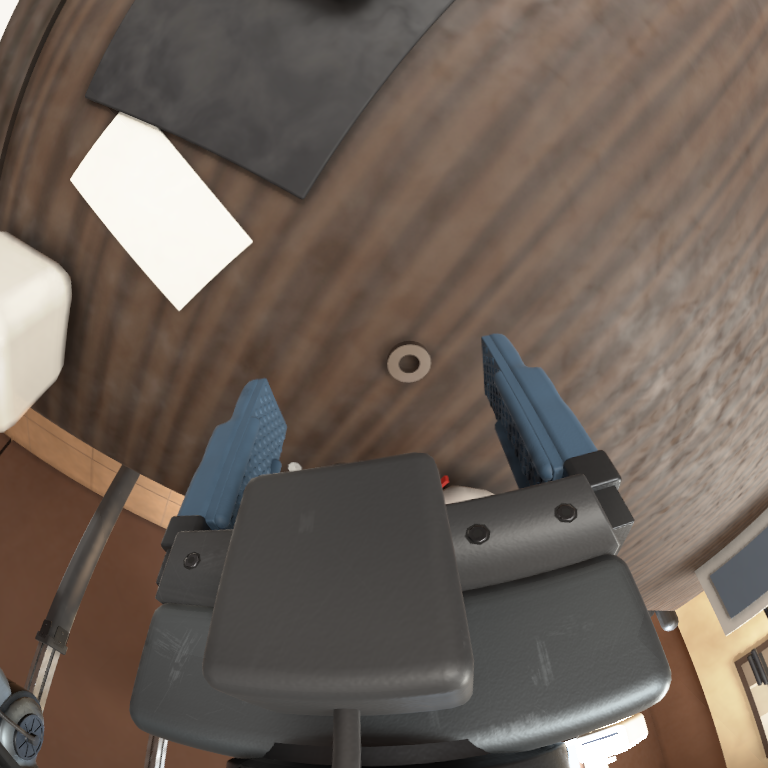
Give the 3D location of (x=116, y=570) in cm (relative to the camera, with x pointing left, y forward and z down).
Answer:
(133.4, 137.2, 93.0)

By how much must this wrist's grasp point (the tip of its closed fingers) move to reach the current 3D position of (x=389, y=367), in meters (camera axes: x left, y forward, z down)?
(-0.008, 0.186, -0.015)

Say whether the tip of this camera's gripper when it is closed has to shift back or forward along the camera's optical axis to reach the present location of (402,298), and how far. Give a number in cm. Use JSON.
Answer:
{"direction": "forward", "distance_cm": 15.8}

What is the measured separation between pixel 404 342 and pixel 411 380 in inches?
1.52

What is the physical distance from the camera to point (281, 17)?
6.85 inches

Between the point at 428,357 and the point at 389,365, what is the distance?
3.6cm

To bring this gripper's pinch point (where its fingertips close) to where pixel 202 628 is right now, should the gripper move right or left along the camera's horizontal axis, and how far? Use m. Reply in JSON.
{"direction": "left", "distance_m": 0.031}

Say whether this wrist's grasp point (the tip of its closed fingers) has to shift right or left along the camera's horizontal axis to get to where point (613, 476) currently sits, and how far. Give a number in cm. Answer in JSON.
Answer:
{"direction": "right", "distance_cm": 5.7}

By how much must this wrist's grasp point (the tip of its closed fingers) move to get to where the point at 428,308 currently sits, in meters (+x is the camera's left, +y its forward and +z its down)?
(-0.042, 0.164, -0.066)

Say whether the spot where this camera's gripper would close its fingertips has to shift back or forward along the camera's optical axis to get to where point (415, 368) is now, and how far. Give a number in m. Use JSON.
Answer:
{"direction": "forward", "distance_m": 0.193}

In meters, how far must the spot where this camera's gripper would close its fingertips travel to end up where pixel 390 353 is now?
0.184

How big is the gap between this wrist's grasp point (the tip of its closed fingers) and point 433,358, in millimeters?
200

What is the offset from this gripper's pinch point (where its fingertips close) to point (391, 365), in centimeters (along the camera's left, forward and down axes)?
(-1.0, 18.5, -1.7)

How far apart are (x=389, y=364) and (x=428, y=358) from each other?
0.036 metres

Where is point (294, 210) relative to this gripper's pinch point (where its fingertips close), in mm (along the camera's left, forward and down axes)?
(68, 112, -138)

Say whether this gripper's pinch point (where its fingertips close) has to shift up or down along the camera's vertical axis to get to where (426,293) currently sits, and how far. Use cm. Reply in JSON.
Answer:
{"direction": "up", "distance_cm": 7.8}

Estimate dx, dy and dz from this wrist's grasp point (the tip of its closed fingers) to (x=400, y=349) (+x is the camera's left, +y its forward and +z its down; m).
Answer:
(-0.018, 0.176, -0.031)

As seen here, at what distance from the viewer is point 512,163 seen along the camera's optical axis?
25.3 cm

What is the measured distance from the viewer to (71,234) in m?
0.254

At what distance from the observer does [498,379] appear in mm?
122
